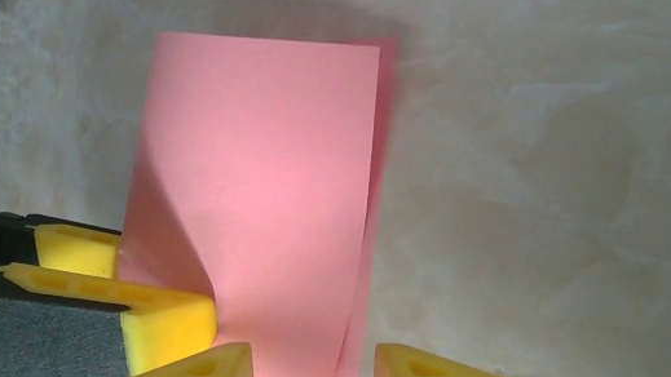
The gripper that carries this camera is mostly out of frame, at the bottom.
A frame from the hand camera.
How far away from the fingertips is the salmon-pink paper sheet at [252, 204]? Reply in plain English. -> The salmon-pink paper sheet at [252, 204] lies roughly 74 mm from the fingertips.
